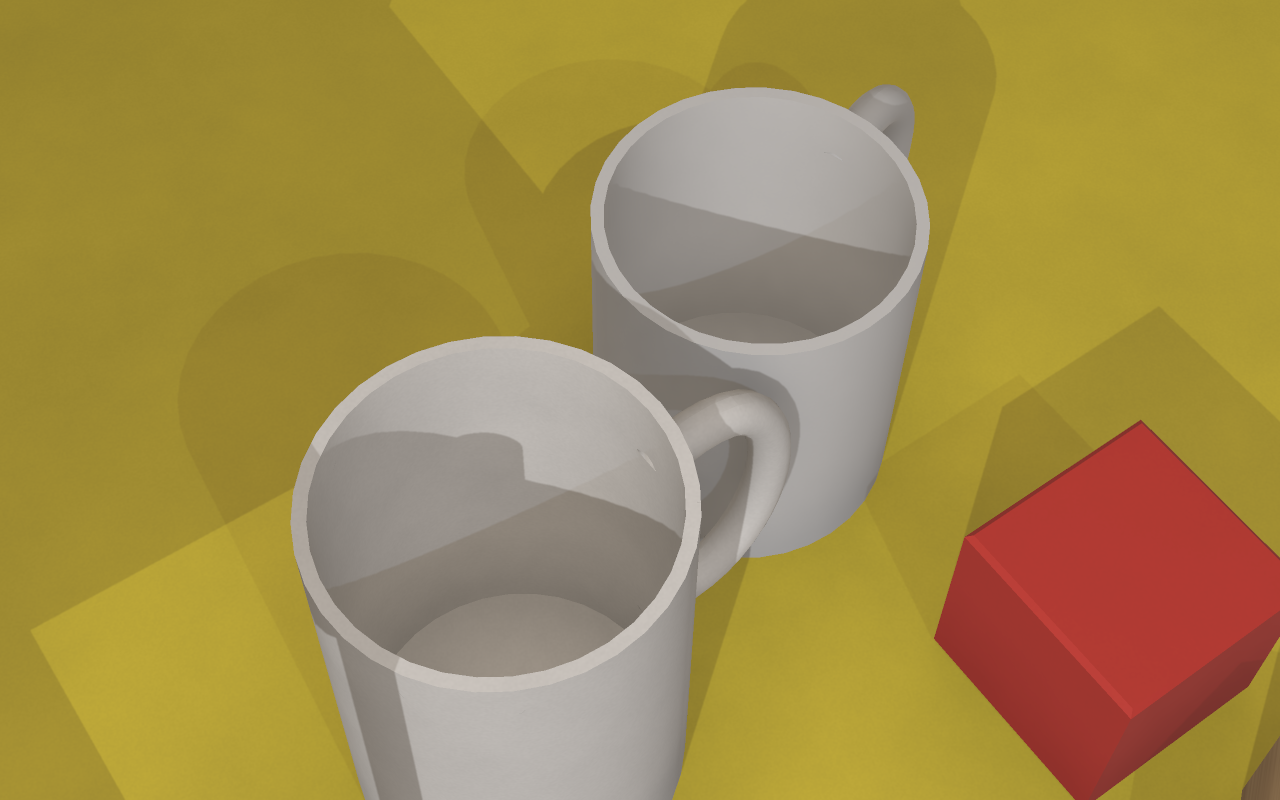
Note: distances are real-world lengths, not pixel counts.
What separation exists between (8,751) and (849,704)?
0.664 ft

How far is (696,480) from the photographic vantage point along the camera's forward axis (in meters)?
0.387

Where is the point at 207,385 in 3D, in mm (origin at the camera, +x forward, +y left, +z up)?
(532, 116, 4)

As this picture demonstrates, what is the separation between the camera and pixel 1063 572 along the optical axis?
442mm

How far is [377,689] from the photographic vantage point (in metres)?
0.377

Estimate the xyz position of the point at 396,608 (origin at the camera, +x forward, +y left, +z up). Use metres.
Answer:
(0.469, 0.058, -0.049)

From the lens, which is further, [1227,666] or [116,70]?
[116,70]

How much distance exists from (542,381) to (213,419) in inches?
5.78

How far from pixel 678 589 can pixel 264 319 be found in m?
0.210

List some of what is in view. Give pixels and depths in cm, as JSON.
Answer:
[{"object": "mug", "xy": [767, 266], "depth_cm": 52.3}]

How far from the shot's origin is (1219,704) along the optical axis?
478 mm

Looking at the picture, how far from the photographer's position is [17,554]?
0.503m

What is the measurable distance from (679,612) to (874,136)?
13.7cm

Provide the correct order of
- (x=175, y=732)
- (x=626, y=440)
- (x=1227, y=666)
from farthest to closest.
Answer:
(x=175, y=732) > (x=1227, y=666) > (x=626, y=440)

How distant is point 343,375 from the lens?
1.751 feet

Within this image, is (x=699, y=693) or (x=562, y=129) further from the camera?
(x=562, y=129)

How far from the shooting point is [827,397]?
0.448m

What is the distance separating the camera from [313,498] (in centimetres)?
38.9
